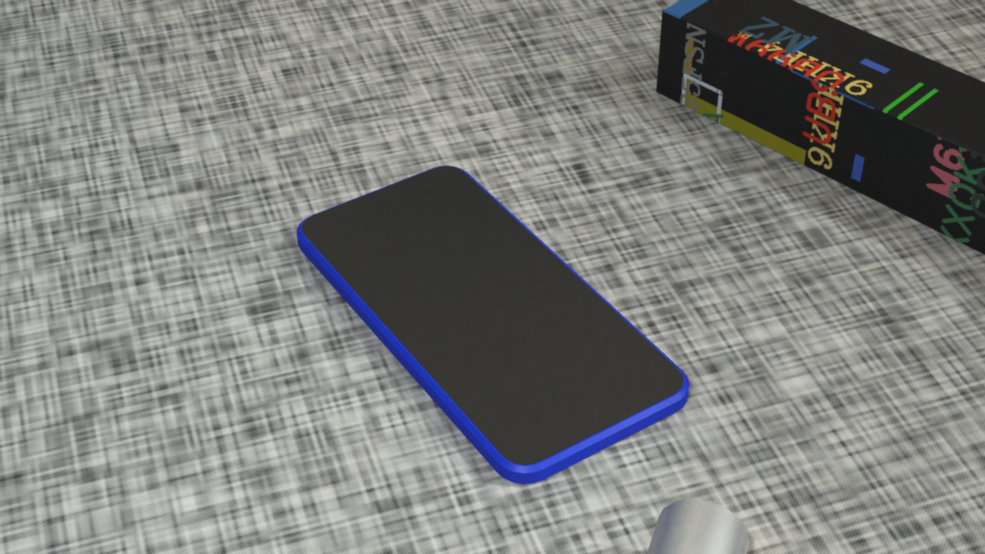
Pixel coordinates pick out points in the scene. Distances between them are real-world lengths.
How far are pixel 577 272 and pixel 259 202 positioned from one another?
0.418 feet

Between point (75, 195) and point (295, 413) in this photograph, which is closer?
point (295, 413)

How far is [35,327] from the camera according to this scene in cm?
52.0

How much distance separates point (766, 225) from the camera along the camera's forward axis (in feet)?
1.839

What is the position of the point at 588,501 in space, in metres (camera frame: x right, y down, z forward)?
(0.029, 0.069, 0.459)

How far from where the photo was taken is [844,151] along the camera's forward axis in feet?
1.869

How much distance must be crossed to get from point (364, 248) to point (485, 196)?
0.175ft

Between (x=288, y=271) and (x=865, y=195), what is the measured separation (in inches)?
8.70

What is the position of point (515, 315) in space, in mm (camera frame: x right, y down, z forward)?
(8, 13, 511)

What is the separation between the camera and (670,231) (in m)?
0.558

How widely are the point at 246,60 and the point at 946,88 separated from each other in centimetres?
29.2

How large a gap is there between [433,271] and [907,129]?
0.590 ft

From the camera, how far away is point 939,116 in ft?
1.782

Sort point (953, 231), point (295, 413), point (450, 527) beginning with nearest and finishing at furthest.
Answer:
point (450, 527) < point (295, 413) < point (953, 231)

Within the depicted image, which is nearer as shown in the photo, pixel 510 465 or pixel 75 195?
pixel 510 465

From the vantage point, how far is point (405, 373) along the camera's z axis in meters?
0.502

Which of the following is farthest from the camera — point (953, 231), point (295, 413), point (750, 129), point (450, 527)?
point (750, 129)

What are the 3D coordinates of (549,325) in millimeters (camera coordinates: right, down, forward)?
(19, 17, 507)

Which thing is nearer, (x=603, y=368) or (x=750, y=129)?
(x=603, y=368)

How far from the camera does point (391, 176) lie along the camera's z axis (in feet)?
1.921

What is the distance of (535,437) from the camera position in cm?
46.8

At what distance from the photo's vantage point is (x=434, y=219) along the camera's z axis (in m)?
0.551

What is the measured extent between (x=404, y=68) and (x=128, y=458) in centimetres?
23.9
